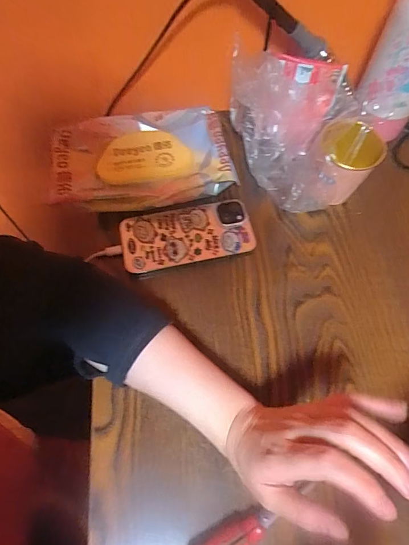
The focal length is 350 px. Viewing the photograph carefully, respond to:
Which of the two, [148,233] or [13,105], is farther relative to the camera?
[13,105]

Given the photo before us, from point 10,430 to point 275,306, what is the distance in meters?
0.268

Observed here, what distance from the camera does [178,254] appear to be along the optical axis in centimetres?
39.6

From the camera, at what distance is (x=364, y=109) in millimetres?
395

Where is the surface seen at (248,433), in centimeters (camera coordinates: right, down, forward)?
(3.3, 12.0, 26.2)

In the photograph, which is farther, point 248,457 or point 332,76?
point 332,76

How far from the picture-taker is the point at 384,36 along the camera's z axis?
1.267 feet

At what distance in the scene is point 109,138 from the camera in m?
0.435

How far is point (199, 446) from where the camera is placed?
1.051 feet

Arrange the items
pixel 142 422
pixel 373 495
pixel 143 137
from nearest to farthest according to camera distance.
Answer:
pixel 373 495 → pixel 142 422 → pixel 143 137

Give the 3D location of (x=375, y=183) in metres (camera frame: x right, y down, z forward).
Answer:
(0.215, -0.112, 0.445)

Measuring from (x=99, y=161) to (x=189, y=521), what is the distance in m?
0.382

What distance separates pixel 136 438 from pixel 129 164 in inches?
11.72

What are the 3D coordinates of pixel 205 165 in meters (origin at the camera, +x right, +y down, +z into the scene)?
(0.001, -0.127, 0.421)

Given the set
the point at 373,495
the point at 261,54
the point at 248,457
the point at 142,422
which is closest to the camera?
the point at 373,495

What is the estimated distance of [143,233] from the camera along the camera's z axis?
1.334 feet

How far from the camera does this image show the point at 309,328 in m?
0.369

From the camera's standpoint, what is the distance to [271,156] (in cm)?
42.0

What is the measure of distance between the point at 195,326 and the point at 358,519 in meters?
0.216

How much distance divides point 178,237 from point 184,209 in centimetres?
3.6

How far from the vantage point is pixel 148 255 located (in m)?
0.395

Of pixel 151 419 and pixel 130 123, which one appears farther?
pixel 130 123

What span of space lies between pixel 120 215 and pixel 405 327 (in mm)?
340
